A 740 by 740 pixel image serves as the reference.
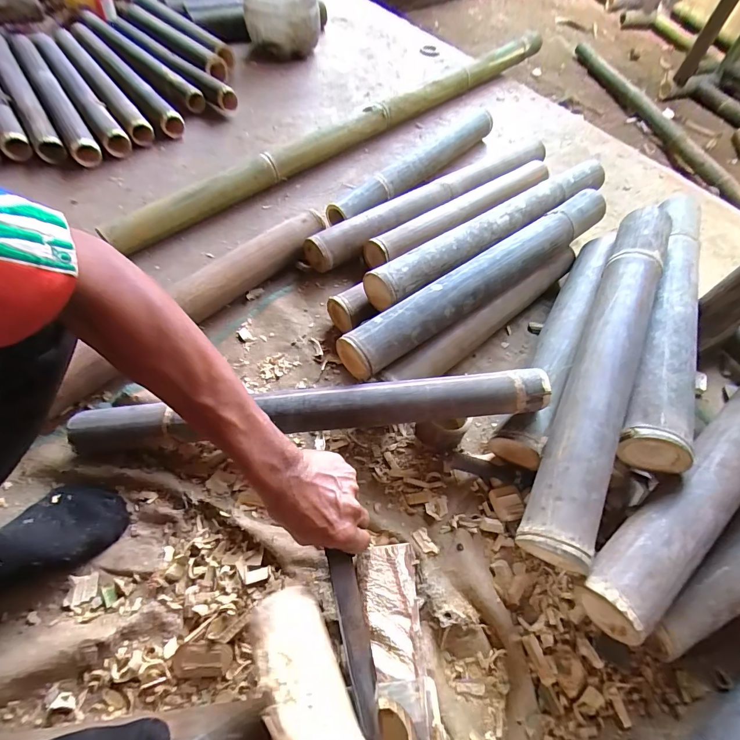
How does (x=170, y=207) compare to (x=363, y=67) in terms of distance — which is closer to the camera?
(x=170, y=207)

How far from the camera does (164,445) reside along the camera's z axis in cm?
56.5

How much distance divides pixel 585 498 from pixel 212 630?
0.460 meters

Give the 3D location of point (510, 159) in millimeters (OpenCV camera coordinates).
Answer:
(356, -532, 943)

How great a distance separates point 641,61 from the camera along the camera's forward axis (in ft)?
6.139

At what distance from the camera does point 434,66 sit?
1.352 metres

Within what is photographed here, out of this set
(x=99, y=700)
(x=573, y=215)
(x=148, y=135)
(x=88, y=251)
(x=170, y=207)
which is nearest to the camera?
(x=88, y=251)

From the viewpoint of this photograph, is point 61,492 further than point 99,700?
Yes

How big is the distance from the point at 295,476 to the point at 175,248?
630mm

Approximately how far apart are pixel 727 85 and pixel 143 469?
2.562 m

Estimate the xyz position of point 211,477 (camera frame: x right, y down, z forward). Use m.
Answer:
(-0.230, 0.156, 0.541)

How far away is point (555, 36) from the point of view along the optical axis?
1.923 metres

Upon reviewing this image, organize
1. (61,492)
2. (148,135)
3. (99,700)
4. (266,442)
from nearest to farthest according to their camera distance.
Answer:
(266,442) < (99,700) < (61,492) < (148,135)

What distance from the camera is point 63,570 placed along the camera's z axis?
46.1 cm

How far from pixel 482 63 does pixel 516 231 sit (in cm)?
84.5

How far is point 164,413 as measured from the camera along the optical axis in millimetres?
520

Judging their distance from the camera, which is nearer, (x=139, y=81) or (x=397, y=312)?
(x=397, y=312)

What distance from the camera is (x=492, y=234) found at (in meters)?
0.686

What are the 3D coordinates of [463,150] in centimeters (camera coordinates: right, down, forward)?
(25.2, -59.2, 100.7)

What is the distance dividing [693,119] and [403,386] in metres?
2.032

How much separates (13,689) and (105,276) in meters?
0.481

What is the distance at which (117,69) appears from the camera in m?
1.038

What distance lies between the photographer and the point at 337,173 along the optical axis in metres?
0.947
